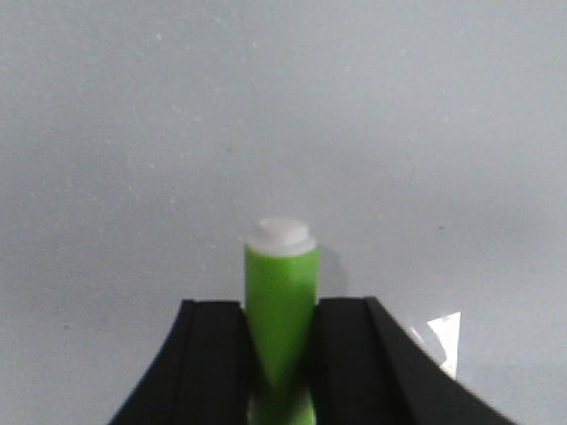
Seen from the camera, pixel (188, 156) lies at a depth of 0.131 m.
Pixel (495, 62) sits 0.125 m from the camera.
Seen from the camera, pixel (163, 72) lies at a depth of 0.127 m.
